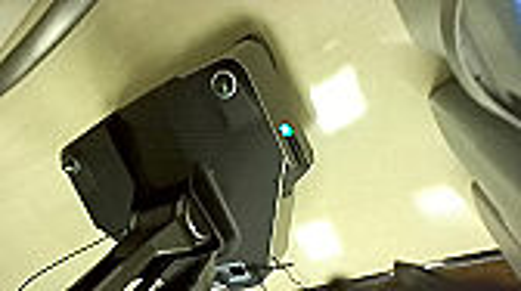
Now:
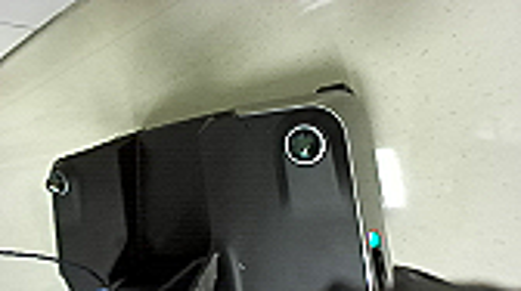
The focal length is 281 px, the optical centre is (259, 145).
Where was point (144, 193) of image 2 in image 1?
[135, 152]
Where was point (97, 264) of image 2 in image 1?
[120, 208]
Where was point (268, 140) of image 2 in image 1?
[202, 87]
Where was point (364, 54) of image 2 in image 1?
[263, 5]
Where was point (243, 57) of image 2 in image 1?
[176, 30]
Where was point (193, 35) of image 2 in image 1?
[131, 22]
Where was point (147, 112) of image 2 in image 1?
[115, 95]
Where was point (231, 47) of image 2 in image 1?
[164, 25]
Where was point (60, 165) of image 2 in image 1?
[67, 151]
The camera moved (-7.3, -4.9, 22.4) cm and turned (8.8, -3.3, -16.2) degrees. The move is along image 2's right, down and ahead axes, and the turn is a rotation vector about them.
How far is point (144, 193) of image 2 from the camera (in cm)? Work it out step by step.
Match in image 1: (135, 152)
Lens distortion: small
Corrected for the turn = (135, 152) rotated by (-8.8, 3.3, 16.2) degrees = (150, 162)
Disparity in y = 162 − 193 = -31 px
Pixels from centre = 162 − 145 = 17 px
Depth = (focal length × move down − pixels from centre × move ahead) ÷ disparity = (281 × (-4.9) − 17 × 22.4) ÷ (-31) = (-1376.9 − 380.8) ÷ (-31) = -1757.7 ÷ (-31) = 56.7 cm
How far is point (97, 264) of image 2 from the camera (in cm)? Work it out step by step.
Match in image 1: (120, 208)
Lens distortion: small
Corrected for the turn = (120, 208) rotated by (-8.8, 3.3, 16.2) degrees = (117, 212)
Disparity in y = 212 − 264 = -52 px
Pixels from centre = 212 − 145 = 67 px
Depth = (focal length × move down − pixels from centre × move ahead) ÷ disparity = (281 × (-4.9) − 67 × 22.4) ÷ (-52) = (-1376.9 − 1500.8) ÷ (-52) = -2877.7 ÷ (-52) = 55.3 cm
